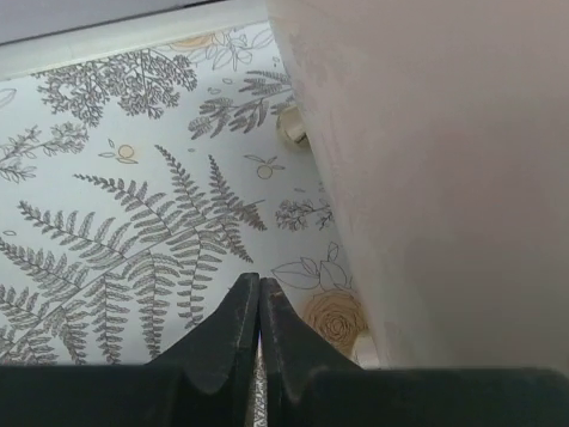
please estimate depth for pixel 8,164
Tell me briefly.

I'd say 0.231 metres.

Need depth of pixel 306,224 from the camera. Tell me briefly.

Its depth is about 0.265 metres.

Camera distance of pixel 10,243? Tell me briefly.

The depth is 0.219 metres.

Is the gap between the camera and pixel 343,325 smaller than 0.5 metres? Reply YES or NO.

YES

